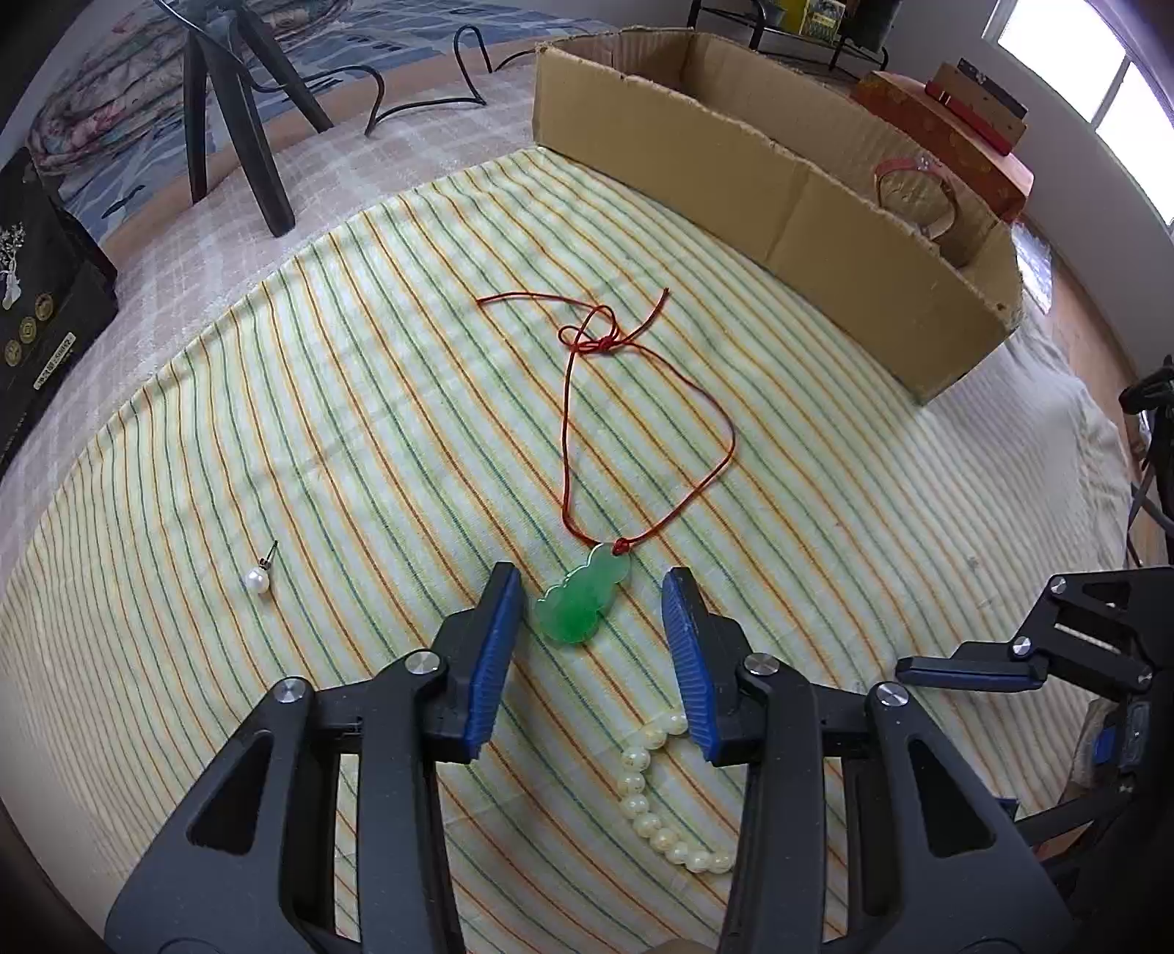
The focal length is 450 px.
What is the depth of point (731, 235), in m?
0.179
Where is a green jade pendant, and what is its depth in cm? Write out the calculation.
Location: (584, 604)
Opposite edges: (544, 638), (631, 554)
Size in the image = √((631 - 544)² + (638 - 554)²) = 121 px
Actual size ≈ 3.4 cm
Distance = focal length × actual size / size in the image = 450 × 3.4 / 121 = 12.6 cm
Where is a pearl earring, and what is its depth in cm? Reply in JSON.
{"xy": [259, 580], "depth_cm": 10.8}
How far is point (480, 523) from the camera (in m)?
0.127
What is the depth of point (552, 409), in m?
0.144
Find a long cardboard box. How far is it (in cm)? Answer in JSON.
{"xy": [778, 199], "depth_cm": 14.6}
